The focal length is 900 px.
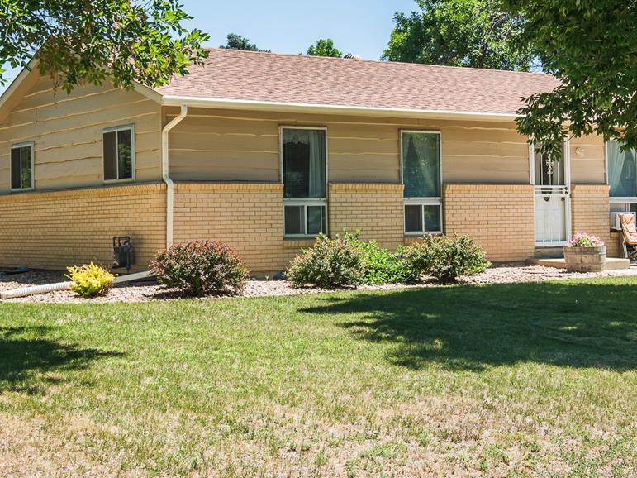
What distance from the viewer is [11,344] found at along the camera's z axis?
414 inches

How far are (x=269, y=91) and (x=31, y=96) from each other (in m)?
7.35

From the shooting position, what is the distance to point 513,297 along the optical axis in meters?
13.8

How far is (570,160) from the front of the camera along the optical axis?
2030cm

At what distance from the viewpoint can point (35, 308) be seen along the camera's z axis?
14.0 m

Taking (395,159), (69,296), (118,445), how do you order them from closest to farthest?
(118,445) → (69,296) → (395,159)

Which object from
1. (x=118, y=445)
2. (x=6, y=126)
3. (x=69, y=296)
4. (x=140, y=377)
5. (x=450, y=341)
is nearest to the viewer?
(x=118, y=445)

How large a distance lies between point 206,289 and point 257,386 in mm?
7154

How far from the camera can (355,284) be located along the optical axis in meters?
16.0

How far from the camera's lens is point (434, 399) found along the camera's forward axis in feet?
23.9

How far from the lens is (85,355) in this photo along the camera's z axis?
9.62 meters

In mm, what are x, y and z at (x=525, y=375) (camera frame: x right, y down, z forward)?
(1898, 1241, 8173)

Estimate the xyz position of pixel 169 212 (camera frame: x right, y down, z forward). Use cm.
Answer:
(-264, -48, 1649)

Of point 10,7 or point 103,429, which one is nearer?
point 103,429

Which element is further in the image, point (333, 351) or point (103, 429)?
point (333, 351)

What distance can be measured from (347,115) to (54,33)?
8360 mm

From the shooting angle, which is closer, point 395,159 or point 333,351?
point 333,351

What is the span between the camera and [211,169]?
17.0 metres

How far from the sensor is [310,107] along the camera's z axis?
16.9 metres

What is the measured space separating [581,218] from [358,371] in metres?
13.5

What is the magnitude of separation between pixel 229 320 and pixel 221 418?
5.00 m

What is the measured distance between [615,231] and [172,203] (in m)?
10.5

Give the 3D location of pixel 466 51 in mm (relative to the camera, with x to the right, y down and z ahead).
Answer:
(6368, -8054, 38086)
